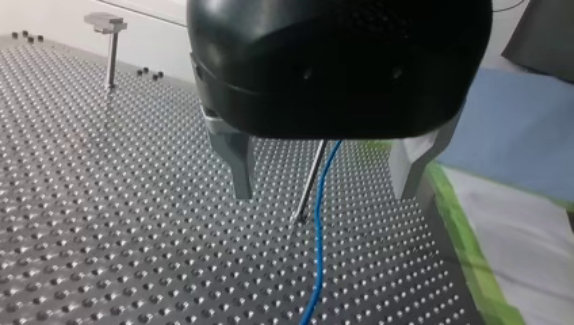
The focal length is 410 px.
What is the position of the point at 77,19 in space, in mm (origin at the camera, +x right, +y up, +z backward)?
(-634, 461, -1223)

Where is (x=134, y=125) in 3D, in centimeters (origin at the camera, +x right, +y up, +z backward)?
(-21.8, 6.9, -57.2)

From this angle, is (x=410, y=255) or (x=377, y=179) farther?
(x=377, y=179)

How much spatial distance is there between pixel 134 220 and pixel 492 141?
0.918m

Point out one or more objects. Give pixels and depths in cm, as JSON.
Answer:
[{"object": "thin post", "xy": [307, 194], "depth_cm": 45.8}]

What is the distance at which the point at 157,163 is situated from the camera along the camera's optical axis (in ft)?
1.615

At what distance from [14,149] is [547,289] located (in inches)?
24.71

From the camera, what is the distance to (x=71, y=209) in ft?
1.222

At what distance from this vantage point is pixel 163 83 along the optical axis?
30.33 inches

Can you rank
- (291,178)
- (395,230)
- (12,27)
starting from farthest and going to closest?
(12,27) > (291,178) > (395,230)

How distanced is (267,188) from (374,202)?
0.155 metres

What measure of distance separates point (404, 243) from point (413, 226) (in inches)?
2.05

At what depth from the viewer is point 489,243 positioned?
56.1 cm

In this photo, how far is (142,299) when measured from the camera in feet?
0.997

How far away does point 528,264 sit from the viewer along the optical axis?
21.58 inches

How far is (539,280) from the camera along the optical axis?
512mm

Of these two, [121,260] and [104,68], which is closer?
[121,260]

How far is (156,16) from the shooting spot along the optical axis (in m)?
1.213
